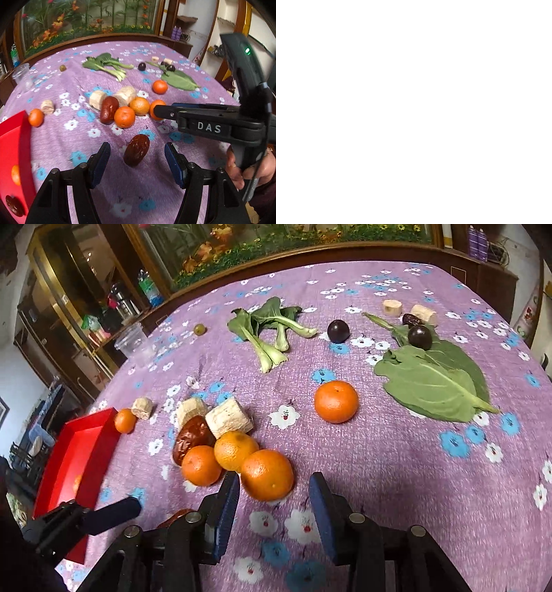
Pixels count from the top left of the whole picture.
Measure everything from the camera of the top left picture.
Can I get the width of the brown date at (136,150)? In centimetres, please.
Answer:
~2.6 cm
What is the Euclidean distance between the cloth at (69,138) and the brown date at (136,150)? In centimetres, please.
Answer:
~10.8 cm
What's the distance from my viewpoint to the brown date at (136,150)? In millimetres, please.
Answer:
~122 mm
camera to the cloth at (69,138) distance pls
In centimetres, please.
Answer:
~13.9 cm
